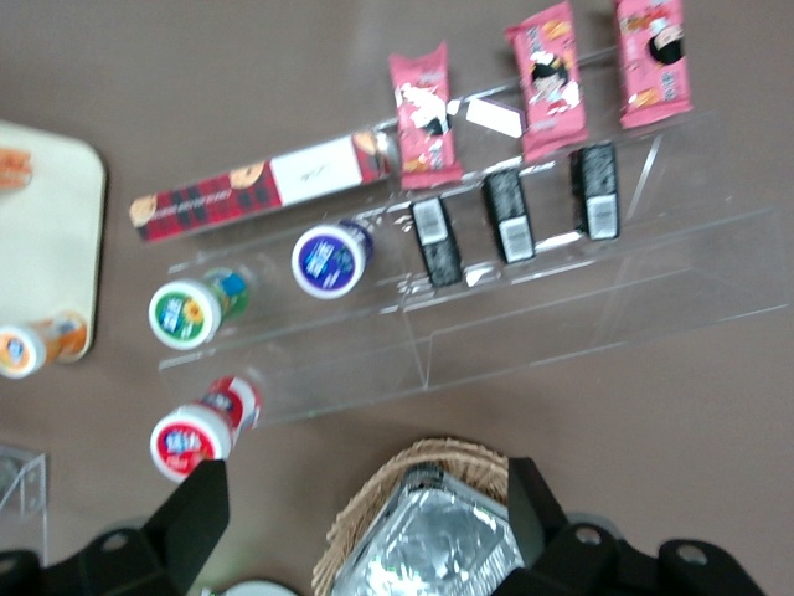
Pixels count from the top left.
Compared with the jaws, the silver foil container seen at (433, 546) is off to the right.
From the hand camera's perspective, the silver foil container seen at (433, 546) is offset from the gripper centerline by 0.272 meters down.
